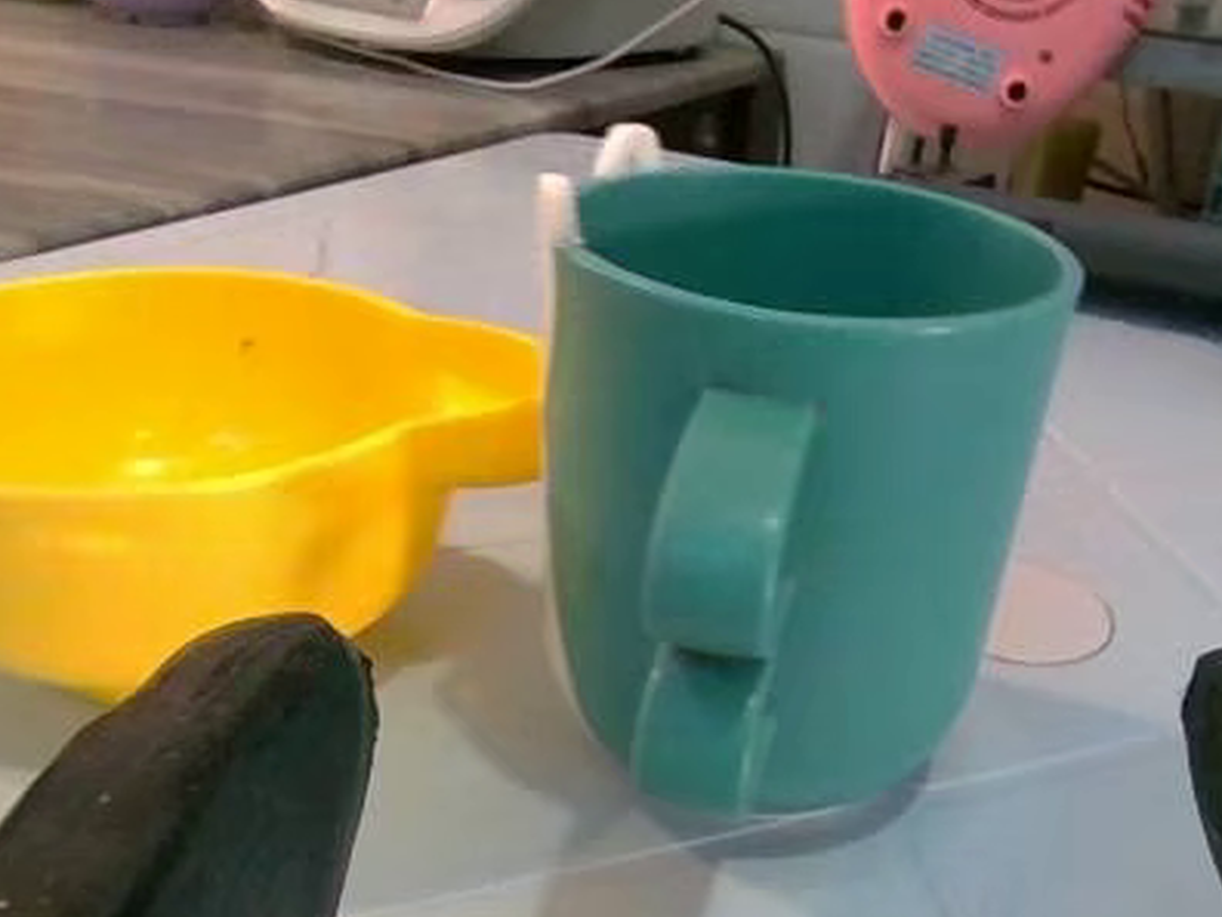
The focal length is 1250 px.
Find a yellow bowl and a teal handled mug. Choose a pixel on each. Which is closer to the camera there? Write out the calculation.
Yellow bowl: pixel (217, 393), depth ≈ 26.7 cm
Teal handled mug: pixel (806, 362), depth ≈ 15.3 cm
Compare the depths: 15.3 < 26.7
Answer: teal handled mug
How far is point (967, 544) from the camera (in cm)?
18.1
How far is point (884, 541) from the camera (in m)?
0.170
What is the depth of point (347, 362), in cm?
26.0
